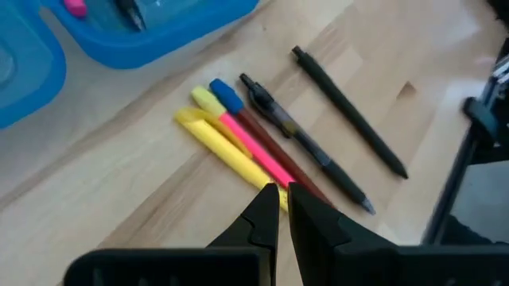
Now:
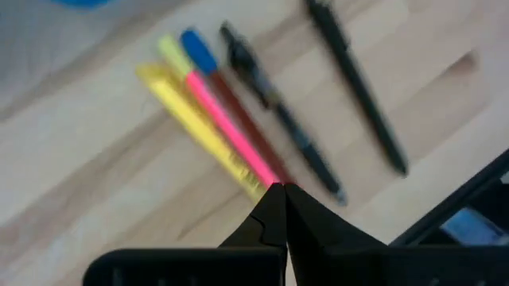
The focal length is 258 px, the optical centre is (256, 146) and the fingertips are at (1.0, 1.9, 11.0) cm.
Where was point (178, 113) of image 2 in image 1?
[217, 148]
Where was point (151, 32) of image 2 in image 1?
[183, 87]
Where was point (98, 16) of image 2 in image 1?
[136, 76]
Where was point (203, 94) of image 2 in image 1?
[238, 129]
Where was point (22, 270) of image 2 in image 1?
out of view
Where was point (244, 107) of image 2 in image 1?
[270, 138]
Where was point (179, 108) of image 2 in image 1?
[217, 143]
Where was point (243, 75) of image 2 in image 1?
[263, 113]
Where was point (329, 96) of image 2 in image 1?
[330, 123]
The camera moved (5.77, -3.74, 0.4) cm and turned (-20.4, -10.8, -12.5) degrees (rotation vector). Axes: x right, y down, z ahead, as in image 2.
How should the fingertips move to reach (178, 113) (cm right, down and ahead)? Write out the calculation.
Same point in image 1: (217, 148)
Lens distortion: small
Without the rotation = (217, 148) rotated by (20.4, 10.8, 12.5) degrees = (276, 50)
Parallax in x = 276 - 178 = 98 px
Pixels from centre = 276 - 256 = 20 px
Depth = (focal length * move right - pixels from centre * move ahead) / parallax = (258 * 5.77 - 20 * 0.4) / 98 = (1488.66 - 8) / 98 = 1480.66 / 98 = 15.1 cm
Right of the camera = (x - centre x) * depth / focal length = (178 - 256) * 15.1 / 258 = -4.6 cm
Down from the camera = (y - centre y) * depth / focal length = (113 - 146) * 15.1 / 258 = -1.9 cm
From the fingertips = (right, down, depth) - fingertips = (-4.6, -1.9, 15.1) - (1.0, 1.9, 11.0) = (-5.6, -3.8, 4.1) cm
Would closing now pinch that exact spot? no
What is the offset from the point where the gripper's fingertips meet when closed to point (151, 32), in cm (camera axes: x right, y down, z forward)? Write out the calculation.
Same point in image 1: (183, 87)
Lens distortion: small
Without the rotation = (183, 87) rotated by (20.4, 10.8, 12.5) degrees = (253, -31)
Parallax in x = 253 - 151 = 102 px
Pixels from centre = 253 - 256 = -3 px
Depth = (focal length * move right - pixels from centre * move ahead) / parallax = (258 * 5.77 - (-3) * 0.4) / 102 = (1488.66 - (-1.2)) / 102 = 1489.86 / 102 = 14.6 cm
Right of the camera = (x - centre x) * depth / focal length = (151 - 256) * 14.6 / 258 = -5.9 cm
Down from the camera = (y - centre y) * depth / focal length = (32 - 146) * 14.6 / 258 = -6.5 cm
From the fingertips = (right, down, depth) - fingertips = (-5.9, -6.5, 14.6) - (1.0, 1.9, 11.0) = (-6.9, -8.4, 3.6) cm
Would closing now pinch that exact spot? no
